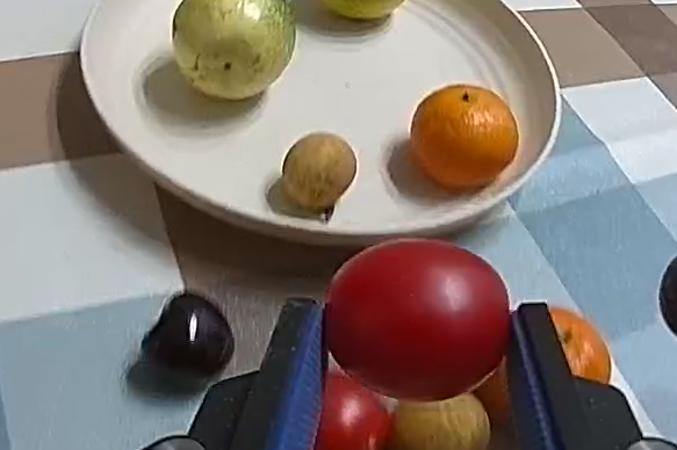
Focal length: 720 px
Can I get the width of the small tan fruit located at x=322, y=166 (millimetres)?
~24 mm

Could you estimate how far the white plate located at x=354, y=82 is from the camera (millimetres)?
~311 mm

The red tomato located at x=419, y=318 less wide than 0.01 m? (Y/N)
N

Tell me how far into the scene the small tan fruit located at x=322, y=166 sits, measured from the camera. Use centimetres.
~24.2 cm

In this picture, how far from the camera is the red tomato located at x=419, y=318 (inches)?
~4.5 in

